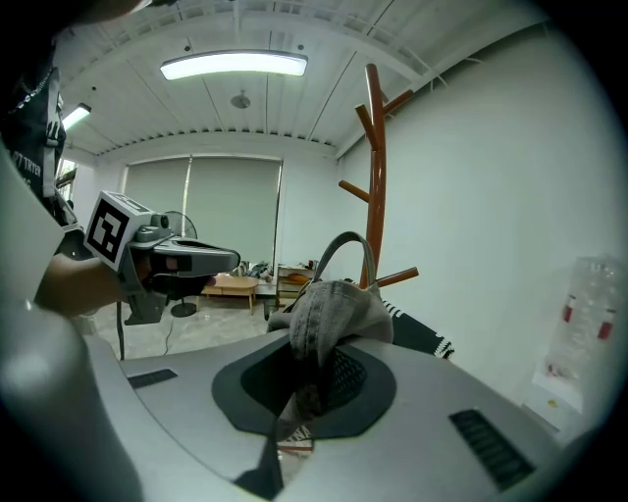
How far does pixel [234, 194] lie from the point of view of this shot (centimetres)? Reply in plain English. Measured from the camera, pixel [234, 194] is 242.4 cm away.
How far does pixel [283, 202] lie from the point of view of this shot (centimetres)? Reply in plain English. Measured from the camera, pixel [283, 202] is 255.1 cm away.
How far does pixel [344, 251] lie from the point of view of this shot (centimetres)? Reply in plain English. Measured from the camera, pixel [344, 251] is 238.3 cm away.
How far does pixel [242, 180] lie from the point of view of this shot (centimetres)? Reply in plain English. Measured from the camera, pixel [242, 180] is 241.5 cm away.
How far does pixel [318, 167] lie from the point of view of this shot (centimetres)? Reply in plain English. Measured from the camera, pixel [318, 167] is 255.8 cm away.
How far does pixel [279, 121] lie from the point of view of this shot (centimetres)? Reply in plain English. Measured from the camera, pixel [279, 121] is 180.7 cm away.
